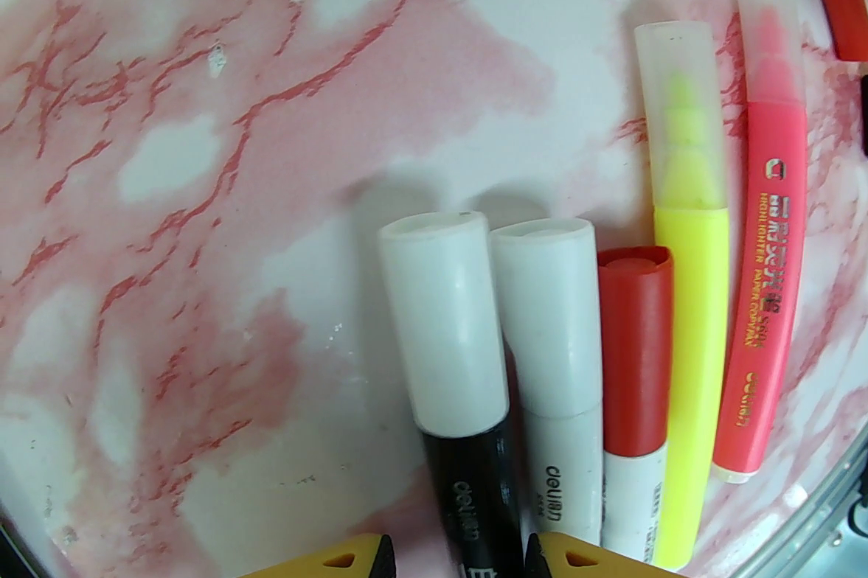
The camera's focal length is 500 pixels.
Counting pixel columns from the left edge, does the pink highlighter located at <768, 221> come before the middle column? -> no
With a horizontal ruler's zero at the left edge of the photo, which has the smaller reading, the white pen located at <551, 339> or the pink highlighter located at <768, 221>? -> the white pen
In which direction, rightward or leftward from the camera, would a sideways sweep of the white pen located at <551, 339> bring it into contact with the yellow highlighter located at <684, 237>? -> rightward
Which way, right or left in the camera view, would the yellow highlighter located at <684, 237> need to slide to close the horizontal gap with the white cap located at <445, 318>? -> left
